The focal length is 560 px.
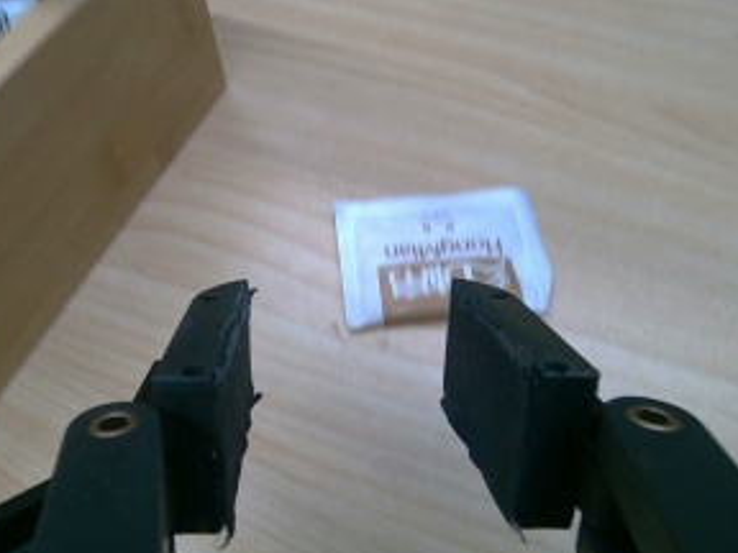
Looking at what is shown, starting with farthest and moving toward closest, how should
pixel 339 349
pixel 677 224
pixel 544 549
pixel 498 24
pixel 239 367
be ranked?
1. pixel 498 24
2. pixel 677 224
3. pixel 339 349
4. pixel 544 549
5. pixel 239 367

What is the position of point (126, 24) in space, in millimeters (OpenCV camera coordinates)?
(-75, -78, 166)

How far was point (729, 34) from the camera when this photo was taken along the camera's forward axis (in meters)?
0.253

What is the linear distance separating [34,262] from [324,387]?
97mm

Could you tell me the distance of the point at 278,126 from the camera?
224mm

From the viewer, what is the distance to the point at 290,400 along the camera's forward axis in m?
0.168

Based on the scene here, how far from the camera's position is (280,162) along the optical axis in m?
0.214

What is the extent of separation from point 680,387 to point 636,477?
0.129 metres

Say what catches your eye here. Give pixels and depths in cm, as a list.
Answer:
- packet [442, 254]: 18.8 cm

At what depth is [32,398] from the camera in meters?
0.164

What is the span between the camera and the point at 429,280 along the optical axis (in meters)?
0.183

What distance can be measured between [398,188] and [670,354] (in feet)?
0.335

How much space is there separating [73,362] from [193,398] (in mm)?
128

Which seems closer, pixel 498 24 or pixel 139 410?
pixel 139 410

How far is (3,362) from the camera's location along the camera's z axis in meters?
0.161

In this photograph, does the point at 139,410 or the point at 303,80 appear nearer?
the point at 139,410

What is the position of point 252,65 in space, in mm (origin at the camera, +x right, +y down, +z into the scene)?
(-52, -93, 242)

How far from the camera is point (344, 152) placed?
0.217m
